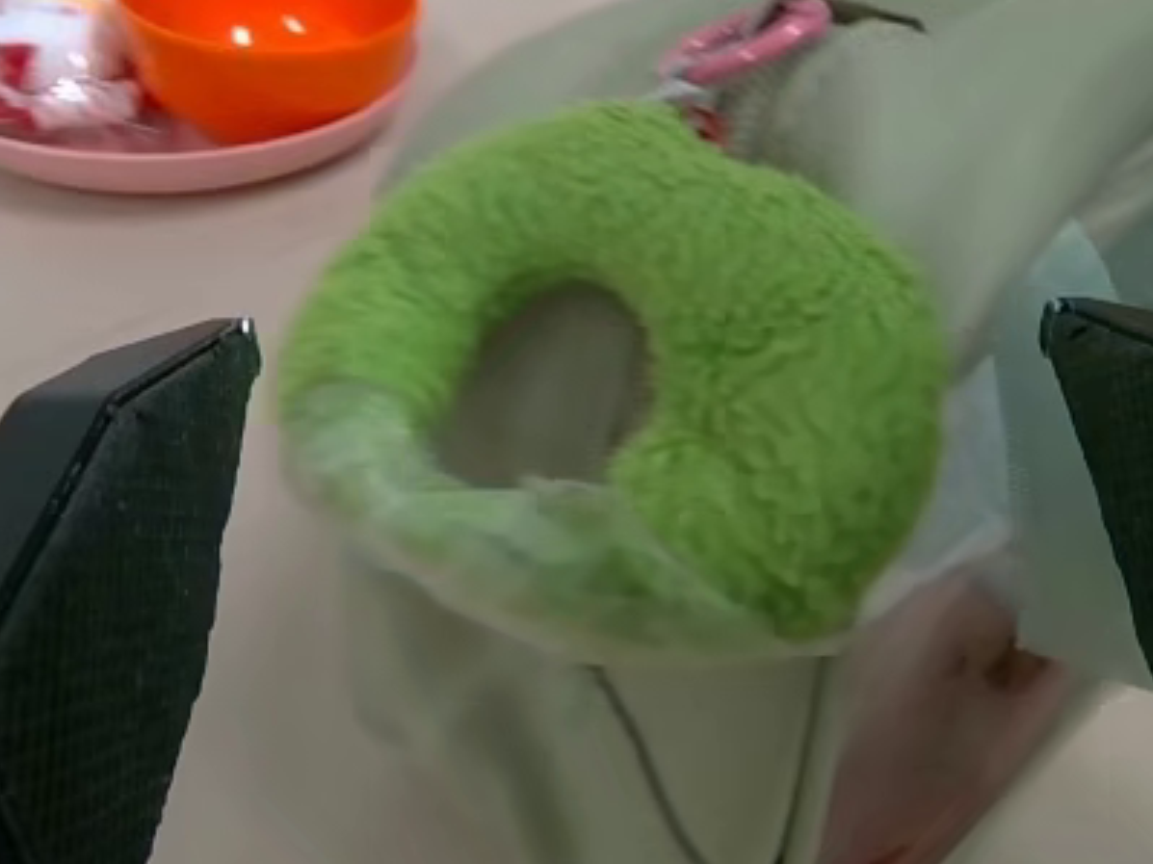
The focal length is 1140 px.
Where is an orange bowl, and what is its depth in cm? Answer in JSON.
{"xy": [281, 4], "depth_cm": 48.0}
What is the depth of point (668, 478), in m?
0.104
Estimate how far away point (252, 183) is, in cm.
41.4
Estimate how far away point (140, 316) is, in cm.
34.9
